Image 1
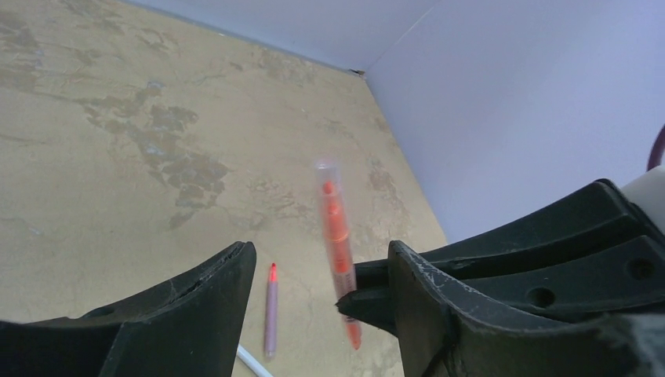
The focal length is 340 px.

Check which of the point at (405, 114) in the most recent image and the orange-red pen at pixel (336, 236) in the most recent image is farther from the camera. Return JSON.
{"result": "point at (405, 114) in the most recent image"}
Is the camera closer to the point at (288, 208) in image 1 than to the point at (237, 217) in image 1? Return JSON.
{"result": false}
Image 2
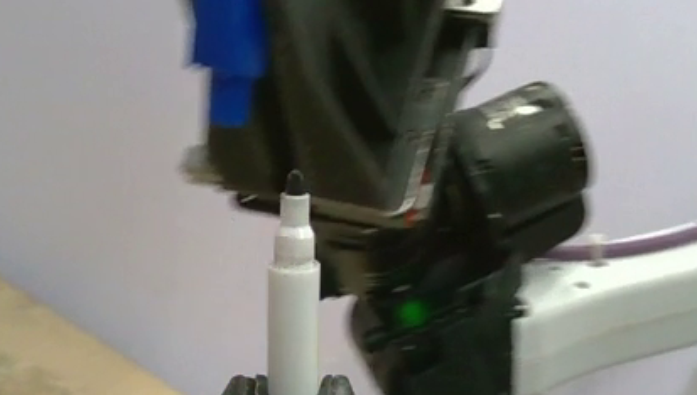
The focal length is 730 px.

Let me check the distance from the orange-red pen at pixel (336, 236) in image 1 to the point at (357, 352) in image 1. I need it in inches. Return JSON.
{"result_in": 14.6}
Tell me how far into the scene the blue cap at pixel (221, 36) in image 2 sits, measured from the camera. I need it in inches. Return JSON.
{"result_in": 5.8}
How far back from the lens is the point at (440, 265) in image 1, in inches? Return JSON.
{"result_in": 5.9}
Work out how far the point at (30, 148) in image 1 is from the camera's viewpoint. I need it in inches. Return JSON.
{"result_in": 12.0}
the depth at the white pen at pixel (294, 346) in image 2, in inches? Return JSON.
{"result_in": 4.8}
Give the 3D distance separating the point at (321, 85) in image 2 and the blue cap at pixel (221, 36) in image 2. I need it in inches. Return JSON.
{"result_in": 1.2}
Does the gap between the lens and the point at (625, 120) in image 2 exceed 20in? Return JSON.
{"result": true}
